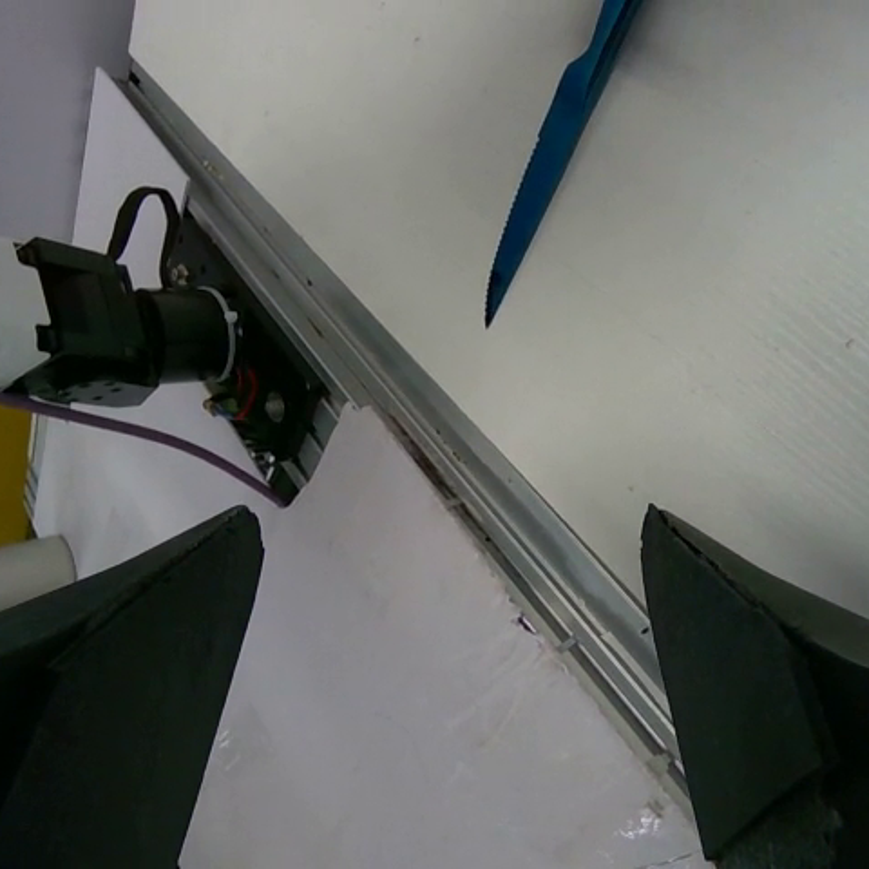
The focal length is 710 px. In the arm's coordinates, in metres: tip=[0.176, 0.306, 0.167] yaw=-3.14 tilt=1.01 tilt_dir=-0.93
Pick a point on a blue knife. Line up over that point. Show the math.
Blue knife: at (585, 76)
Spot straight below the gripper: (753, 451)
Gap right in the image ≈ -0.073 m
Gap up in the image ≈ 0.146 m
Image right, in the arm's axes = (cos(yaw), sin(yaw)) = (cos(-3.14), sin(-3.14)) = (-1.000, -0.002)
Image up, in the arm's axes = (-sin(yaw), cos(yaw)) = (0.002, -1.000)
Move = gap right · image right + gap up · image up = -0.073 · (-1.000, -0.002) + 0.146 · (0.002, -1.000) = (0.073, -0.146) m
Goal = tip + move = (0.176, 0.306) + (0.073, -0.146) = (0.249, 0.160) m
Distance to move = √(0.073² + (-0.146)²) = 0.163 m
Lined up already (within 0.02 m)? 0.163 ≥ 0.02, so no
